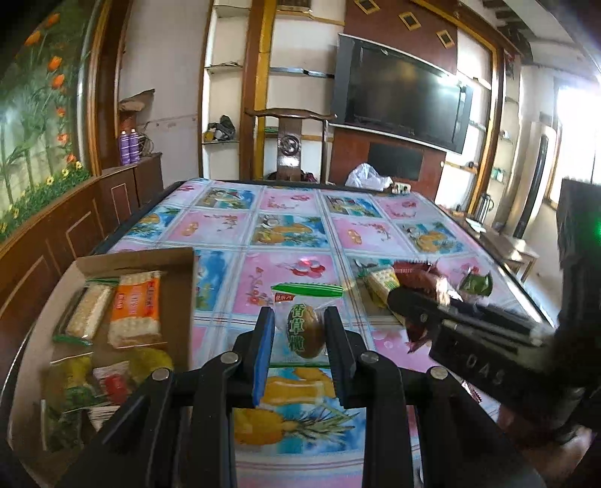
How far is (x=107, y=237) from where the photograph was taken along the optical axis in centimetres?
33.3

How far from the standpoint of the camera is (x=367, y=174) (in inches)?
62.38

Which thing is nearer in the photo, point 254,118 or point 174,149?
point 254,118

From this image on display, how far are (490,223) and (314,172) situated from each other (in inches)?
81.57

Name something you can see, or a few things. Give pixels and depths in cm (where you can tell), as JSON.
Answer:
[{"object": "bench", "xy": [508, 245]}, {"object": "clear green-topped packet", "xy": [306, 319]}, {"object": "open cardboard box", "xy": [177, 296], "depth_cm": 24.2}]

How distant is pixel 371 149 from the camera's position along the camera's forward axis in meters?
1.559

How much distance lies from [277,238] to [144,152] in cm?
157.0

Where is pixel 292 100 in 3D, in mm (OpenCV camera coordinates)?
(-46, -1037, 1332)

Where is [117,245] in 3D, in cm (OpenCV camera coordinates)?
(-32.5, -1.3, 31.8)

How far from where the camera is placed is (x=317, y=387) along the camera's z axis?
0.177m

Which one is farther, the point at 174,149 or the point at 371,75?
the point at 174,149

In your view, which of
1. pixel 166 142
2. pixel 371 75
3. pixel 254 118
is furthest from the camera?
pixel 166 142

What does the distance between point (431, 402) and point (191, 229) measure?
425mm

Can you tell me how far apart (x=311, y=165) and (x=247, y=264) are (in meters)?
1.451

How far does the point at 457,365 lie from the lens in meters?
0.070

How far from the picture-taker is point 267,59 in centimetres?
108.7

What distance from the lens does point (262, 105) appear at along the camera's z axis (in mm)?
1272

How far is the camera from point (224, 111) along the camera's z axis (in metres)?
1.278
